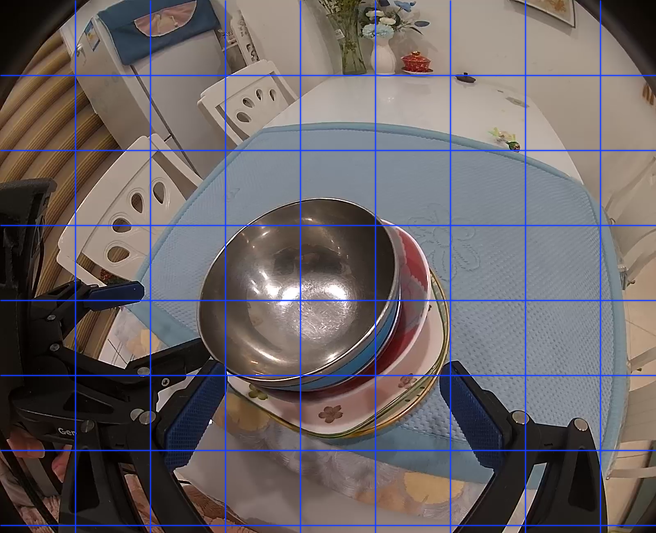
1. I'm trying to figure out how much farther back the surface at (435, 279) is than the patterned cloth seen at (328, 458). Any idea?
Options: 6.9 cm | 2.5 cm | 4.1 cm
4.1 cm
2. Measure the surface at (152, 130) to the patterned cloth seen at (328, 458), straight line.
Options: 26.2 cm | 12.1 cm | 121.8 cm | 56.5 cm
121.8 cm
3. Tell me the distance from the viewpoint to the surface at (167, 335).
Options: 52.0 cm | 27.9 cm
27.9 cm
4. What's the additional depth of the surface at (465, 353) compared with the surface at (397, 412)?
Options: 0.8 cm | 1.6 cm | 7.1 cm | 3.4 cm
3.4 cm
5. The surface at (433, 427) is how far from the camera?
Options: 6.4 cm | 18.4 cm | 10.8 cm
18.4 cm
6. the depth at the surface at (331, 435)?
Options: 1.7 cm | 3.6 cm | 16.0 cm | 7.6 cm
16.0 cm
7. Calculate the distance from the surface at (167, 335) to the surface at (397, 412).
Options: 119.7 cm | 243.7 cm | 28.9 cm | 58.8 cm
28.9 cm
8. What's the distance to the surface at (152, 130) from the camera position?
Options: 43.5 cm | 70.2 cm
70.2 cm
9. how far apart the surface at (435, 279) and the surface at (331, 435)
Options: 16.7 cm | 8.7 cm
16.7 cm
